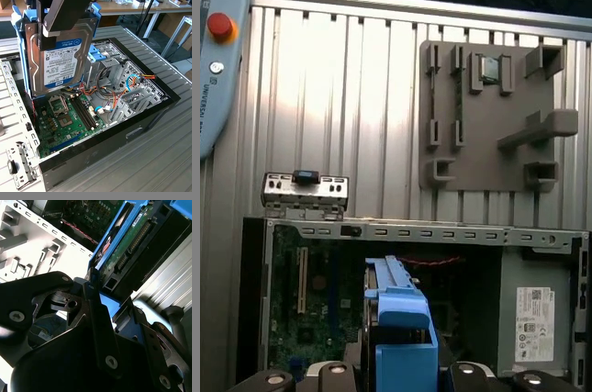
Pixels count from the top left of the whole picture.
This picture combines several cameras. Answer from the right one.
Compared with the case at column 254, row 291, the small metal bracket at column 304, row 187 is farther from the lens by 53 mm.
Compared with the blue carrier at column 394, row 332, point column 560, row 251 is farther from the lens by 262 mm.
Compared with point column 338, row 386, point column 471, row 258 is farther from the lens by 368 mm.
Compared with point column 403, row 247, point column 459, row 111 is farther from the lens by 156 mm.
